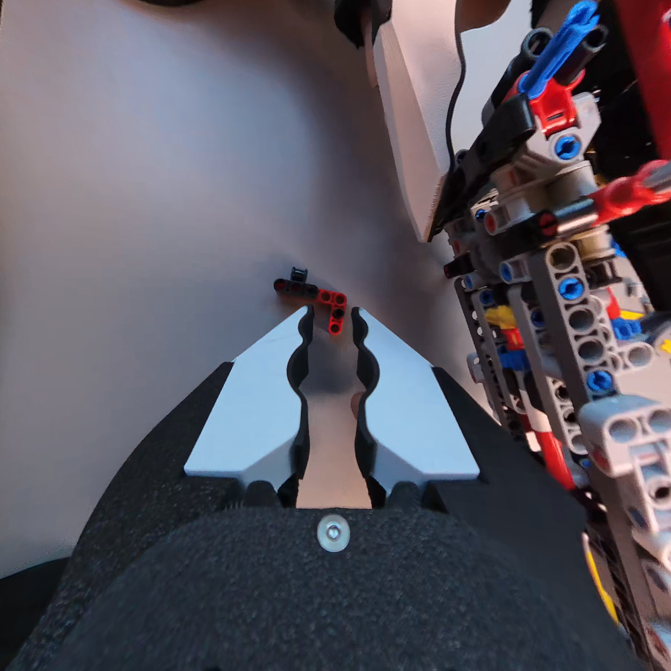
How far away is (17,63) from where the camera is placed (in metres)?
0.147

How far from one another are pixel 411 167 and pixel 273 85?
0.121m

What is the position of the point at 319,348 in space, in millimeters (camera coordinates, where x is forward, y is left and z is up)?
(162, 9, -8)

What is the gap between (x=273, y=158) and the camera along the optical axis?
0.524 feet

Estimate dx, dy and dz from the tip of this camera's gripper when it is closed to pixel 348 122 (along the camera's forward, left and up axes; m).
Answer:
(0.011, -0.007, 0.109)

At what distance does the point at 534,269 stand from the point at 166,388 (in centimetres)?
17.1

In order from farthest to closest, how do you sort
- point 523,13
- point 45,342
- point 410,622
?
point 523,13 > point 45,342 > point 410,622

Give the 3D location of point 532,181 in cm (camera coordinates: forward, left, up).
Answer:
(7.4, -5.1, 4.0)

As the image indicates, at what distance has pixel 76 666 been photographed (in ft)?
0.120

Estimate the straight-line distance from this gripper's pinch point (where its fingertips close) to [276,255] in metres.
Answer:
0.046

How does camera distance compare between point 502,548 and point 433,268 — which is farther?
point 433,268

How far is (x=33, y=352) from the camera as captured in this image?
0.147m

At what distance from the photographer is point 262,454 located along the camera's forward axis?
0.217 ft

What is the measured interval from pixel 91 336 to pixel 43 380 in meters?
0.033

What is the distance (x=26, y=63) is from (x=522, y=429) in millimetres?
297

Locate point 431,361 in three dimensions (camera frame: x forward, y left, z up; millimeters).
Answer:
(168, -57, -16)

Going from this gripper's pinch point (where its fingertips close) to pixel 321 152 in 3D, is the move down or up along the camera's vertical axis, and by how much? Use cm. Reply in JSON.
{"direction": "up", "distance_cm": 9.1}

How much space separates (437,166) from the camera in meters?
0.092

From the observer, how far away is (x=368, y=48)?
4.39 inches

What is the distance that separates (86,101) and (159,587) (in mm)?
222

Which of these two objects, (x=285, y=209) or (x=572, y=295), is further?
(x=285, y=209)

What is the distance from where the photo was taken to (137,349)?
0.499ft

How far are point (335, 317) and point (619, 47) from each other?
0.128m

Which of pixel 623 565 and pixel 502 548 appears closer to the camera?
pixel 502 548

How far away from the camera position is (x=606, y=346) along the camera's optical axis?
0.068 meters

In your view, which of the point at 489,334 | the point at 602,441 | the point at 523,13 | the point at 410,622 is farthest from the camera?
the point at 523,13

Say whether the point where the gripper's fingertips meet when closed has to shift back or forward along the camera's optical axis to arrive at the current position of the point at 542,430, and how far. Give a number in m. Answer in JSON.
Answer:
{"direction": "back", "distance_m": 0.056}
